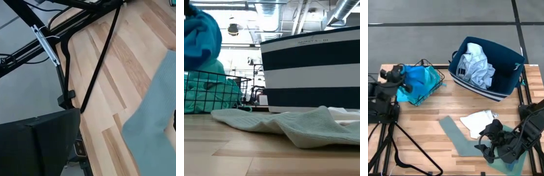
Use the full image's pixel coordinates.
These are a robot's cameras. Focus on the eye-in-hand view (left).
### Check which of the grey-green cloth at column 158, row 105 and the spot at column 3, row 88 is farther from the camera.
The spot at column 3, row 88 sits farther back.

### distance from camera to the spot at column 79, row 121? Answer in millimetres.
It's about 110 millimetres away.

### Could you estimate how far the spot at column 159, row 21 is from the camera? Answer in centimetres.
That's 48.0 centimetres.

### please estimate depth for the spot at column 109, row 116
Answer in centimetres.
Maybe 42.0 centimetres.

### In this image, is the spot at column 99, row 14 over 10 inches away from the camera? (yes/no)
yes

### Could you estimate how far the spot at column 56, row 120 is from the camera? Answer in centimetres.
Looks like 8.2 centimetres.

